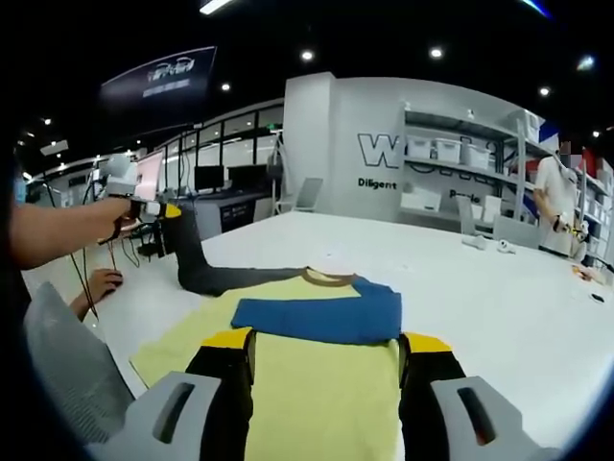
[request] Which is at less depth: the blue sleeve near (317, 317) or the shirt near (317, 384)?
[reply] shirt
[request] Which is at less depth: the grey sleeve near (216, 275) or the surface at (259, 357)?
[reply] surface at (259, 357)
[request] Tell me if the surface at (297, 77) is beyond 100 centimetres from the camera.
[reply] Yes
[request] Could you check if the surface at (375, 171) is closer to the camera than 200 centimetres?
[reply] No
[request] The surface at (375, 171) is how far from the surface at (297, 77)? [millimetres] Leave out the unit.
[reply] 1849
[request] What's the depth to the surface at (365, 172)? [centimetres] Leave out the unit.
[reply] 261
